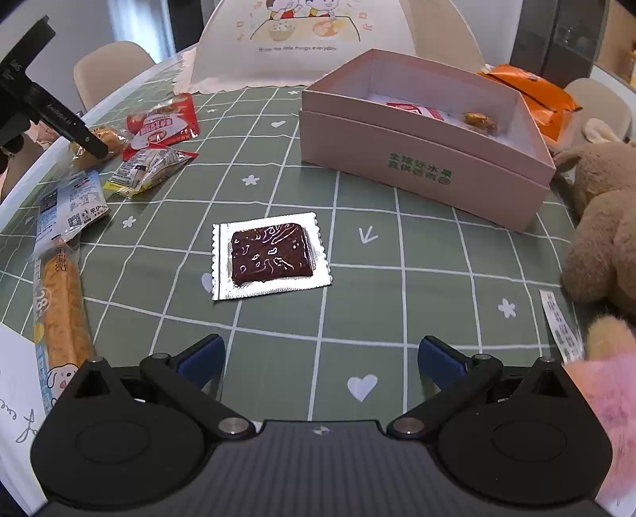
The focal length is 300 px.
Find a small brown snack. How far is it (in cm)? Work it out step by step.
Location: (270, 252)
Edge pixels: (231, 258), (307, 248)
Apparent size = sqrt((307 - 231)^2 + (258 - 248)^2) = 77 px
Actual size: about 4.8 cm
Depth = focal length * actual size / apparent size = 300 * 4.8 / 77 = 18.7 cm
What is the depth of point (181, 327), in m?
0.155
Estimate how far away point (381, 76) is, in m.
0.310
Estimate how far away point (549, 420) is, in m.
0.047
